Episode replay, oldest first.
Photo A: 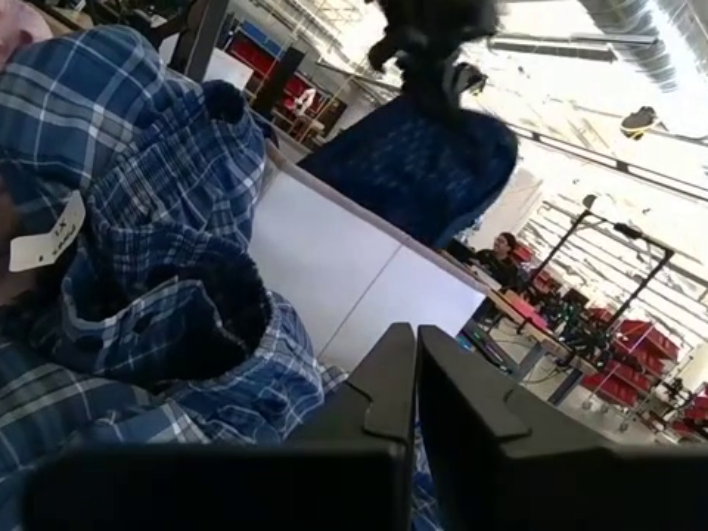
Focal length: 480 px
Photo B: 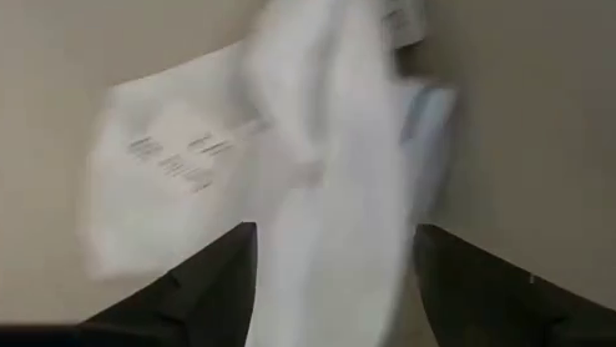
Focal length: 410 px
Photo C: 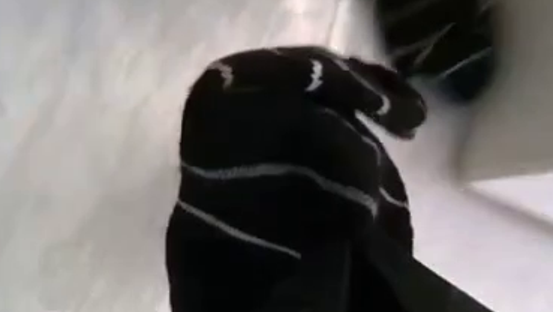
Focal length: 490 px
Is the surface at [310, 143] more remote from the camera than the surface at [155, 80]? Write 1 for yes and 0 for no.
0
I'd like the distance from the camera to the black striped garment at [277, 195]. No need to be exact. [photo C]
about 117 mm
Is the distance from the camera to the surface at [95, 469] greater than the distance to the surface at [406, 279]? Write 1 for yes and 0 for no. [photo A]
0
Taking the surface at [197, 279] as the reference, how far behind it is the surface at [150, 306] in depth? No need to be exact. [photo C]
about 111 mm
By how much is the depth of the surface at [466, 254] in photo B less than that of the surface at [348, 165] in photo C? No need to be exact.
32 mm
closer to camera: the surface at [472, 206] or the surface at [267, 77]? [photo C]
the surface at [267, 77]
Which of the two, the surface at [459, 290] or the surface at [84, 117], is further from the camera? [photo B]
the surface at [84, 117]
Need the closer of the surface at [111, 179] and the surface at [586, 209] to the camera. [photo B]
the surface at [111, 179]
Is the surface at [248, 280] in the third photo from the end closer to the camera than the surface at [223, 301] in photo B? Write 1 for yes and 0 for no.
0
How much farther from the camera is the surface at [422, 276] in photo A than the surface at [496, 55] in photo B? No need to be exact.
175 mm
